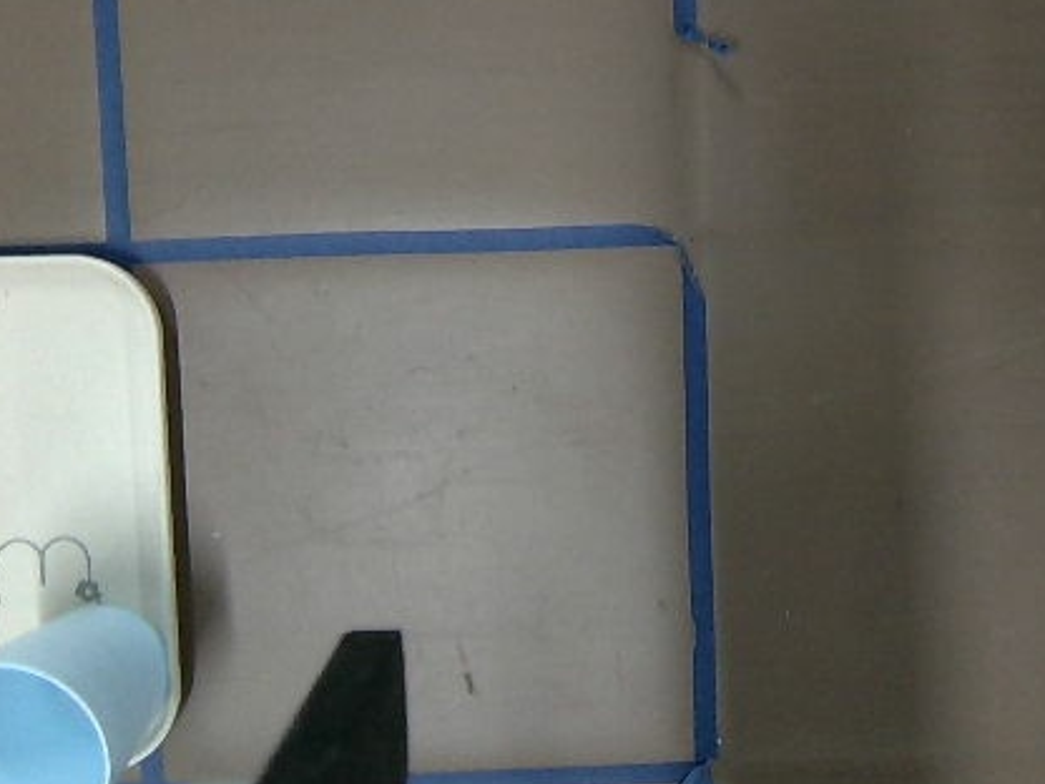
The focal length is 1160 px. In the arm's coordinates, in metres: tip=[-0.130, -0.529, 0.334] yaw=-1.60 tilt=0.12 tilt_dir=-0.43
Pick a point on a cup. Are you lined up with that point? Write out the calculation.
Cup: at (23, 737)
Where the gripper would land: (679, 363)
Offset right in the picture ≈ -0.270 m
Offset up in the picture ≈ -0.144 m
Picture right, in the arm's axes = (cos(yaw), sin(yaw)) = (cos(-1.60), sin(-1.60)) = (-0.029, -1.000)
Picture up, in the arm's axes = (-sin(yaw), cos(yaw)) = (1.000, -0.029)
Move = offset right · picture right + offset up · picture up = -0.270 · (-0.029, -1.000) + (-0.144) · (1.000, -0.029) = (-0.136, 0.274) m
Target = tip + move = (-0.130, -0.529) + (-0.136, 0.274) = (-0.266, -0.255) m
Distance to move = √((-0.136)² + 0.274²) = 0.306 m
Lined up (within 0.02 m)? 0.306 ≥ 0.02, so no
